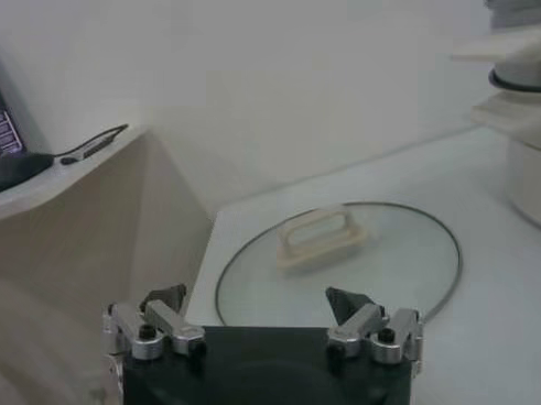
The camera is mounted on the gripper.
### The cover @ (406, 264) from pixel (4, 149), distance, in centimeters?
about 70.2 cm

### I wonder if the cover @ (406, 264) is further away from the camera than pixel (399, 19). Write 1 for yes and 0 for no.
0

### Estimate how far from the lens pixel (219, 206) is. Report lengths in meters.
about 0.732 m

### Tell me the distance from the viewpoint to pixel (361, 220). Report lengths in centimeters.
about 50.4 cm

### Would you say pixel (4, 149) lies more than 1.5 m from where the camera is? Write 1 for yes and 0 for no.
0

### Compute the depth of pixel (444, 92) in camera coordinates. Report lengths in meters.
about 0.644 m

